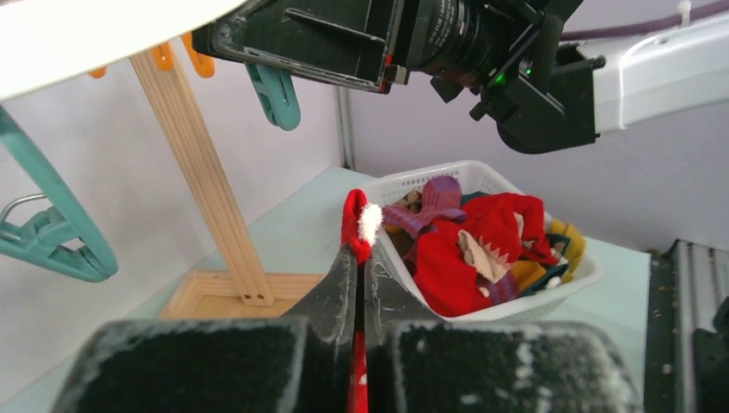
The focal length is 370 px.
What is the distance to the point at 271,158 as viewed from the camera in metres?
0.780

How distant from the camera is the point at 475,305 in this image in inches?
18.62

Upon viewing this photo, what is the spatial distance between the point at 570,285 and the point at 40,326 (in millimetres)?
708

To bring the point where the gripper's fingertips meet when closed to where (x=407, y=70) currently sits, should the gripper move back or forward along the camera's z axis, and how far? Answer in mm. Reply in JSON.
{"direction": "forward", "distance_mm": 48}

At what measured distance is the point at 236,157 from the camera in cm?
70.4

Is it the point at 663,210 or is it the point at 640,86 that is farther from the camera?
the point at 663,210

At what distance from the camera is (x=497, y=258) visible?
0.499 m

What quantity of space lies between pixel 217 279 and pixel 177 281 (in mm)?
114

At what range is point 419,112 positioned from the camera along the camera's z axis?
0.826 m

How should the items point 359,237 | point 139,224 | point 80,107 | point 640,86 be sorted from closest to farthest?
point 359,237, point 640,86, point 80,107, point 139,224

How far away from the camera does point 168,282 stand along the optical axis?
65.4cm

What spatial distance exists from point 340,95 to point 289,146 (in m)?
0.191

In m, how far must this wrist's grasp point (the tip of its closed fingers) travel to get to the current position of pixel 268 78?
0.106

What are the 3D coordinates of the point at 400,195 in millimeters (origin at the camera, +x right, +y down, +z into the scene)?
(65, -23, 714)

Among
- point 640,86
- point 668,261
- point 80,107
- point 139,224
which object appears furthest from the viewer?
point 668,261

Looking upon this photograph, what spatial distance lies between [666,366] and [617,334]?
63 mm

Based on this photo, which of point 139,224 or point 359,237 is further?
point 139,224

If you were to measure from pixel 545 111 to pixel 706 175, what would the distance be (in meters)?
0.559

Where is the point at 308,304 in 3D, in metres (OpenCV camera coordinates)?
(-0.014, 0.023, 0.087)

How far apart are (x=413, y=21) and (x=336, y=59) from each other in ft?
0.152

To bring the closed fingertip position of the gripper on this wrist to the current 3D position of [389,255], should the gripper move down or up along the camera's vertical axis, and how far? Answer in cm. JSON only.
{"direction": "down", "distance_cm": 5.1}

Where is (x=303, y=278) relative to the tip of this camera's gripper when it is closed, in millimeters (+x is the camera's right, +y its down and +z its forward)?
(-97, 93, 434)

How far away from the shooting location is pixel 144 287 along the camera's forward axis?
2.028ft

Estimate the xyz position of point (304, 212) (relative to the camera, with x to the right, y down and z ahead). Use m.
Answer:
(-0.135, 0.009, 0.809)

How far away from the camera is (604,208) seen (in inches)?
28.05

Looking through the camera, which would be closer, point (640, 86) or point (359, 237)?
point (359, 237)

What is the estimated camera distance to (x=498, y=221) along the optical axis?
0.519m
